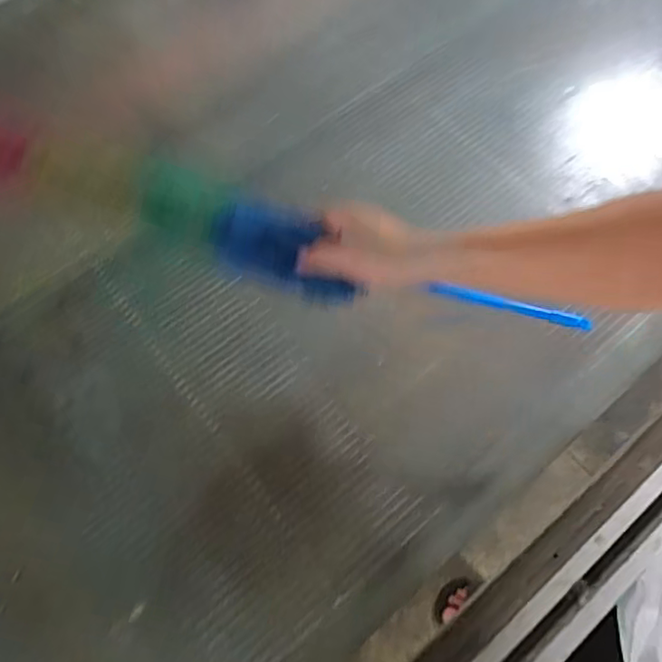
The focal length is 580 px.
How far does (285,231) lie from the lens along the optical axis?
56.6 cm

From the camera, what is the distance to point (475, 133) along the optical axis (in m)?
0.817

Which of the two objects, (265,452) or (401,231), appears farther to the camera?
(265,452)

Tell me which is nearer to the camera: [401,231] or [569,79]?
[401,231]

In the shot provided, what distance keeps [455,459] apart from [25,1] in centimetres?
106.2

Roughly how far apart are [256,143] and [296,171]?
6.5 centimetres

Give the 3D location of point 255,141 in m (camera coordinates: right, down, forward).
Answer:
(-0.102, -0.256, 0.770)

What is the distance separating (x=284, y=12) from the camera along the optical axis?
100.5 cm

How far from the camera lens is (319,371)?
684 millimetres

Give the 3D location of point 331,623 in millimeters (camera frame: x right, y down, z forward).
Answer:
(0, 286, 581)

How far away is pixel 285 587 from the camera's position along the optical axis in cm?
59.4

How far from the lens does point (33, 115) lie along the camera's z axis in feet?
2.919

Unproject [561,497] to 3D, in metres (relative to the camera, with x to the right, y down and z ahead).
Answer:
(0.550, 0.395, 1.388)

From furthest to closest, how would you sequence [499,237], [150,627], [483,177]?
[483,177], [150,627], [499,237]

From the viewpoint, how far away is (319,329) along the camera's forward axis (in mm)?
704

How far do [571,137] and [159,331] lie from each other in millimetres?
621

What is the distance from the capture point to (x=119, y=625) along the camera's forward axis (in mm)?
587

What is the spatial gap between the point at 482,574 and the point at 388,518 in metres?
0.848

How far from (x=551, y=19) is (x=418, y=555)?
2.716ft

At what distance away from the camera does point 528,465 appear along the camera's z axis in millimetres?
628

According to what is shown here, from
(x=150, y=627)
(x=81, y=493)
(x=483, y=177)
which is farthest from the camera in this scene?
(x=483, y=177)

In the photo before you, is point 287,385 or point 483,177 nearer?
point 287,385

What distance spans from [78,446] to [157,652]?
233mm
